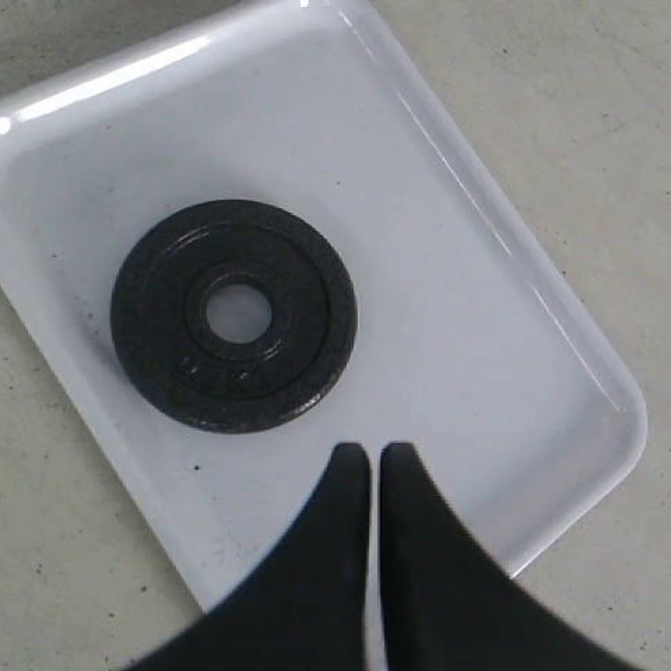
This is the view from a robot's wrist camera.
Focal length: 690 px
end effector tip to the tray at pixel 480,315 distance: 7.6in
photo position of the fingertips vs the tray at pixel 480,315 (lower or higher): lower
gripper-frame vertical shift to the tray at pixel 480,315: down: 1.5in
